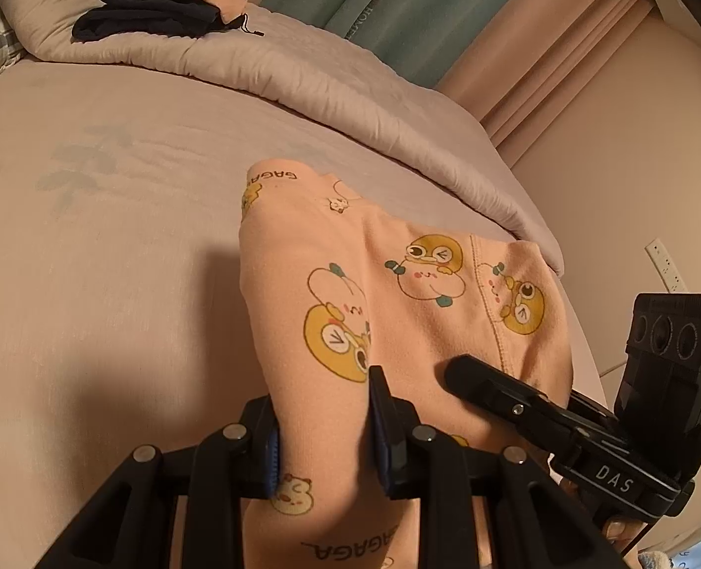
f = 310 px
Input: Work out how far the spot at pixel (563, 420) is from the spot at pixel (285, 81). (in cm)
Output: around 44.2cm
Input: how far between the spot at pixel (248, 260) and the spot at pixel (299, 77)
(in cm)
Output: around 35.3cm
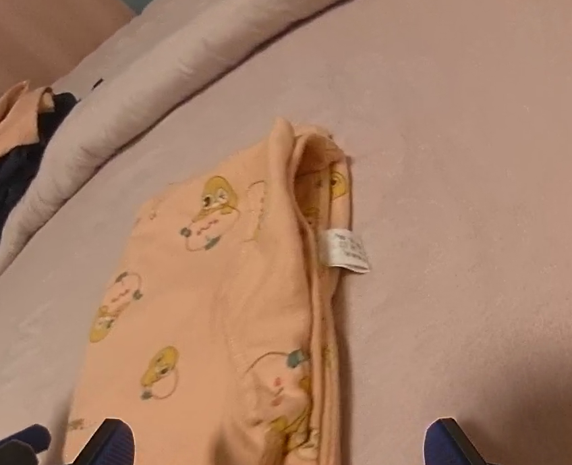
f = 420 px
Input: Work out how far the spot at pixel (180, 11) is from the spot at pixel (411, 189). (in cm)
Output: around 59.0cm
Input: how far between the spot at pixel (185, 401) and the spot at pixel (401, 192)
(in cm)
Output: around 11.5cm
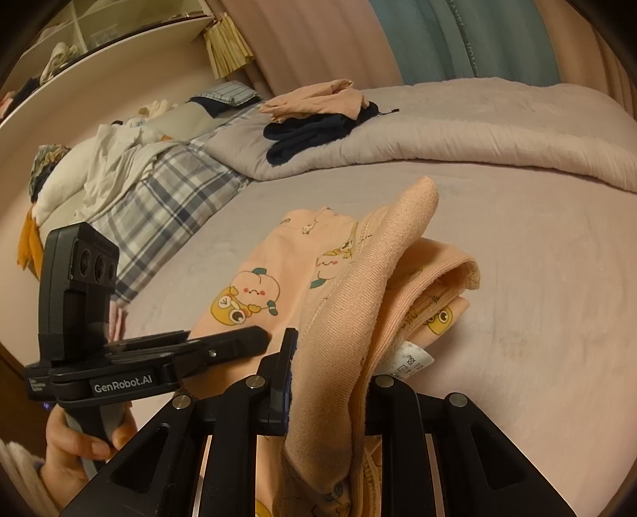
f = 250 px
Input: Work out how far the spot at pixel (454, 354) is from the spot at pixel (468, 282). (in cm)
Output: around 7.8cm
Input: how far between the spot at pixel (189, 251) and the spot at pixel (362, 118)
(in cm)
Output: around 49.8cm
